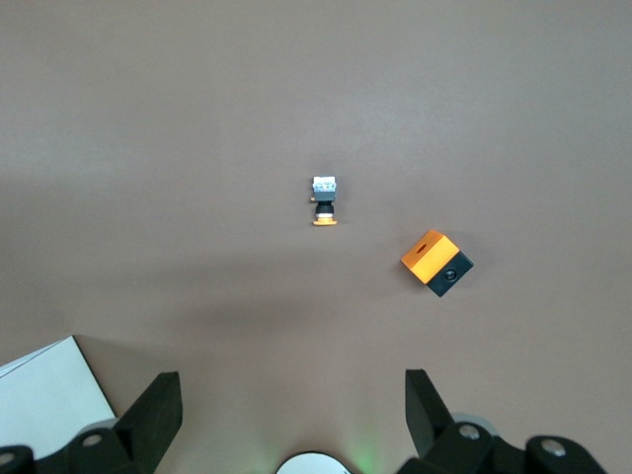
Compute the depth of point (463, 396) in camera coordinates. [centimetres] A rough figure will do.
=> Close to 68cm.
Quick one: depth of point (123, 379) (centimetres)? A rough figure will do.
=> Approximately 68cm.
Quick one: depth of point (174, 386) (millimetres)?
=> 146mm or so.
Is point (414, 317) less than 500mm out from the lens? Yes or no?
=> No.
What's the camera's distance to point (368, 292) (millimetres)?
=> I'd estimate 649mm.
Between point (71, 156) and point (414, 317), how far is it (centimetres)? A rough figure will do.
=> I'd say 63cm.
